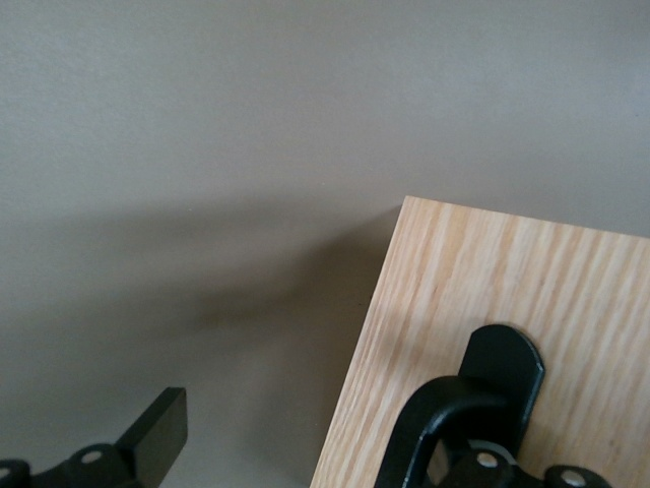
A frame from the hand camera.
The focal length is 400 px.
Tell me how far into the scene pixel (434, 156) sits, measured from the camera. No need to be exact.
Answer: 42 cm.
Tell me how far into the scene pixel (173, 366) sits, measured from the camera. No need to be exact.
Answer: 34 cm.
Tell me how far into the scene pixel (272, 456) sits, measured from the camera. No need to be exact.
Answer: 41 cm.
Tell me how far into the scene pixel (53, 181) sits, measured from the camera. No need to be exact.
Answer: 28 cm.
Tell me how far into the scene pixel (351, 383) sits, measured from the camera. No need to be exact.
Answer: 20 cm.
